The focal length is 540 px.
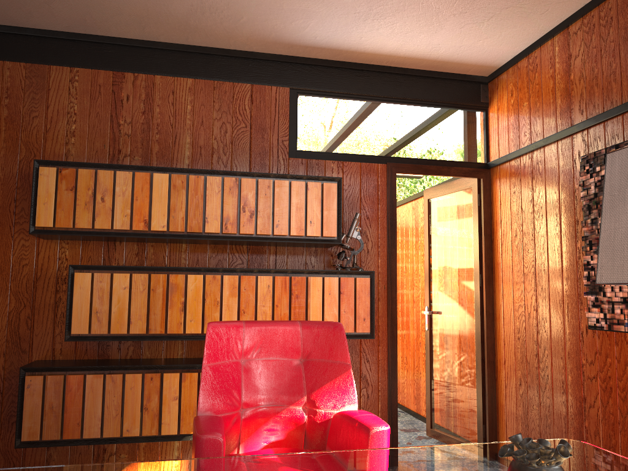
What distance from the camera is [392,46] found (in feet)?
10.9

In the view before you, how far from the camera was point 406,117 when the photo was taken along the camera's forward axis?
3652 millimetres

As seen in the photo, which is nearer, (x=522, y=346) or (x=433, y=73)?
(x=522, y=346)

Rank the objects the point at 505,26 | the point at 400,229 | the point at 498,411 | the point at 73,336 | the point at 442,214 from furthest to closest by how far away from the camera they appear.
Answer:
the point at 400,229 → the point at 442,214 → the point at 498,411 → the point at 505,26 → the point at 73,336

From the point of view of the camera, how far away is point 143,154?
3.23 meters

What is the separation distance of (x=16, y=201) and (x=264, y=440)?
6.51 feet

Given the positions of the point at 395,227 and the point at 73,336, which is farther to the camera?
the point at 395,227

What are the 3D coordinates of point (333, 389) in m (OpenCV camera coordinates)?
(0.07, 0.59, 2.10)

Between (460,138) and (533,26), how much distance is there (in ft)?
2.85

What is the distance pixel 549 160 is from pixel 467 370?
5.05 feet

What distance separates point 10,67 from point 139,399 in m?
2.02

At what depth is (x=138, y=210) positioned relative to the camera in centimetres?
288

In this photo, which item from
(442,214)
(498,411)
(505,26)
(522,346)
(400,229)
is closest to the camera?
(505,26)

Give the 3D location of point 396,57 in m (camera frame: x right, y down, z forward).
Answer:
(0.53, -1.14, 3.48)

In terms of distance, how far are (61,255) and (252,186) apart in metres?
1.15

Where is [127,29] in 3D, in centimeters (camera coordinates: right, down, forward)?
(-108, -119, 314)

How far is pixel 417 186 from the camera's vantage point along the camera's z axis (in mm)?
11966

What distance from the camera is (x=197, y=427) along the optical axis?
1.67m

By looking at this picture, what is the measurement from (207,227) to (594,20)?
89.7 inches

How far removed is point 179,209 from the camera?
9.61 ft

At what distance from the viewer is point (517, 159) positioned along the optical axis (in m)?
3.41

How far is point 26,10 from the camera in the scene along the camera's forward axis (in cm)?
295

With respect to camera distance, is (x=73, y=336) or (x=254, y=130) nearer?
(x=73, y=336)
